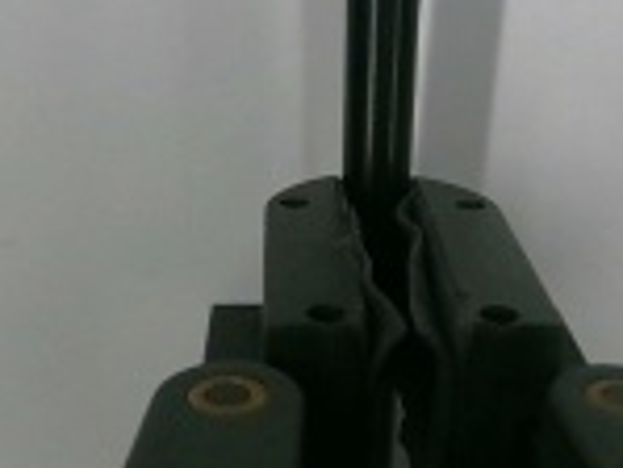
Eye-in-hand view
From where this photo was taken, how far away is point (165,223)? Report lengths in mm. 125
I'm wondering how far point (574,273) is from point (294,81). Report lengths in mm. 43
Say the depth of point (324,390). Report lengths in mm. 83
distance camera point (294,81)
Report lengths in mm. 117
Compute the depth of point (365,35) in camera coordinates. Report lengths in mm. 96
